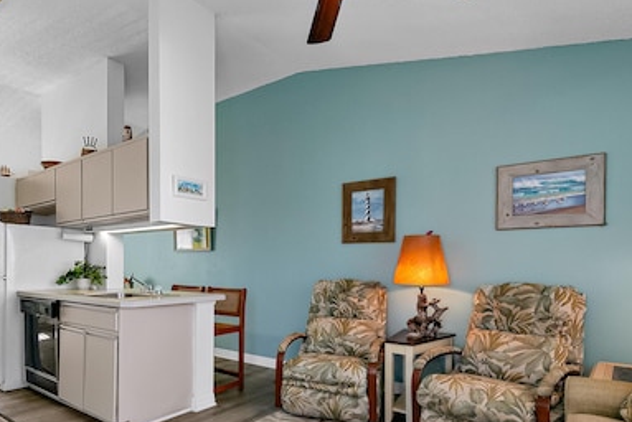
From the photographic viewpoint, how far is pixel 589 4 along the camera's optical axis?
2.80m

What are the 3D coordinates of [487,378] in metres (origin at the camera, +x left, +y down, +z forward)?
(-1.02, 1.03, 2.69)

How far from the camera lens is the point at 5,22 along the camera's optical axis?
2.98 meters

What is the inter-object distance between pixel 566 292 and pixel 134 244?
5019 millimetres

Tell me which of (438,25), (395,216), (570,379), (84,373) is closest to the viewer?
(570,379)

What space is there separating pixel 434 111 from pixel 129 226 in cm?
267

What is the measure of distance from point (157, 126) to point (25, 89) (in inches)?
89.6

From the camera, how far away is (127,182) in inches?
120

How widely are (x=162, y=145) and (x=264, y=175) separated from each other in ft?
6.01

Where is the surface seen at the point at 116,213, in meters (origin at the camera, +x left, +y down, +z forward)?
(1.52, 0.02, 3.09)

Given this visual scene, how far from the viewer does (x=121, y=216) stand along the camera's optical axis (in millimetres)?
3108

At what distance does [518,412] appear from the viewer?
2.28m

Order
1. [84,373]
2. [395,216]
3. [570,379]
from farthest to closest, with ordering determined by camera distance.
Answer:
[395,216] > [84,373] > [570,379]

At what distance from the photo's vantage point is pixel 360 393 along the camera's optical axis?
283 cm

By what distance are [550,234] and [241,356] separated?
98.3 inches

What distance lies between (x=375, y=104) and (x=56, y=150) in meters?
3.12

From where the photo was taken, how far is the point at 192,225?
9.91 ft

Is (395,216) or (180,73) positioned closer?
(180,73)

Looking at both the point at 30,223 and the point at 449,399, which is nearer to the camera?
the point at 449,399

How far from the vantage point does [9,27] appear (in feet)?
9.99

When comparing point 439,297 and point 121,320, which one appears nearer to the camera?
point 121,320

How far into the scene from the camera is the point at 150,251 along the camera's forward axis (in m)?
5.56

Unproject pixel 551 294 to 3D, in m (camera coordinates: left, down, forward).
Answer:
(-1.46, 0.55, 2.92)
